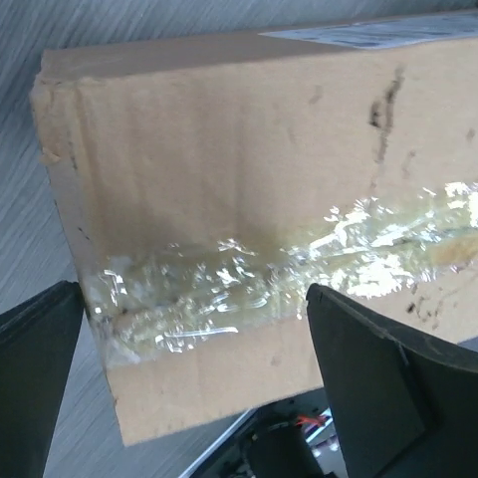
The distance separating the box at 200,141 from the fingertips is 5.8 centimetres.
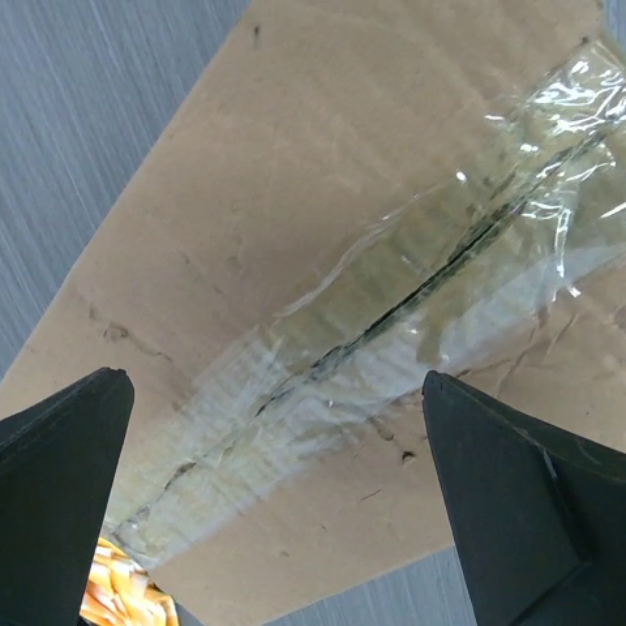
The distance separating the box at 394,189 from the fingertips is 6.2 centimetres.
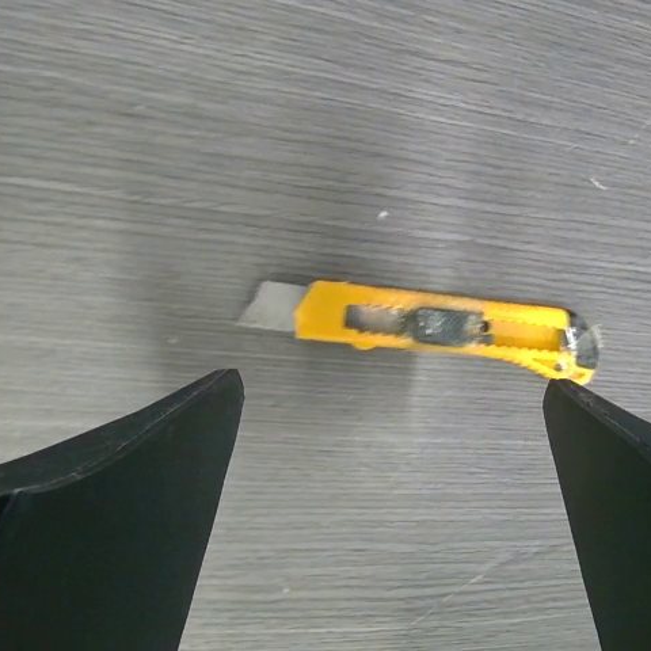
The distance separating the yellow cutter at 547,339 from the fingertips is 9.9 centimetres.
